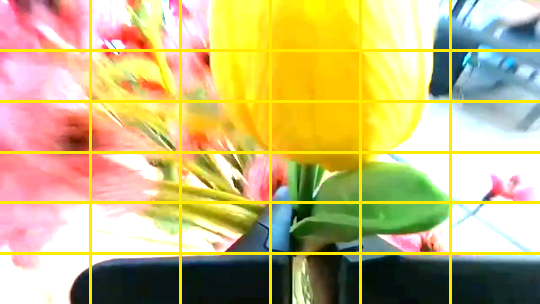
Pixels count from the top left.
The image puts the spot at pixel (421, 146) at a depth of 204.0cm.
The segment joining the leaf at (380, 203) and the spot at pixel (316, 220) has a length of 1.7cm.
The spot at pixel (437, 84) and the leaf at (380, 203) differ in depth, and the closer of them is the leaf at (380, 203).
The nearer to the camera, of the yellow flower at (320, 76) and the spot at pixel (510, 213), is the yellow flower at (320, 76).
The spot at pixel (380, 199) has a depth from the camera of 7.2cm.
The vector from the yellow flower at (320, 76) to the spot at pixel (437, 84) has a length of 294.2cm.
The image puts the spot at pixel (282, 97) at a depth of 7.6cm.
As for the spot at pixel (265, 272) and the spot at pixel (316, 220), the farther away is the spot at pixel (316, 220).
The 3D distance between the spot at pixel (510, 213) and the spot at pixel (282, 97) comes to 215.9cm.
